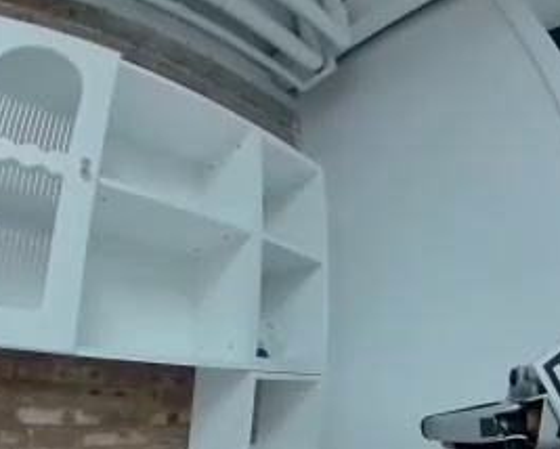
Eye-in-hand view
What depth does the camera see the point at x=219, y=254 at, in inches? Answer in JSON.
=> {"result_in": 33.5}
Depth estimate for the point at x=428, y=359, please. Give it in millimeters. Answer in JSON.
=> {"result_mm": 988}
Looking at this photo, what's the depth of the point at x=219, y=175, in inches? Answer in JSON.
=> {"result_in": 38.6}
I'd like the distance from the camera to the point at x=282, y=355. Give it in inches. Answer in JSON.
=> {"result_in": 32.6}
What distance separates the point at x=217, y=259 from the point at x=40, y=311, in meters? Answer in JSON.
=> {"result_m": 0.522}
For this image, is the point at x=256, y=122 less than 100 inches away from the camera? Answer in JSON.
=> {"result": true}
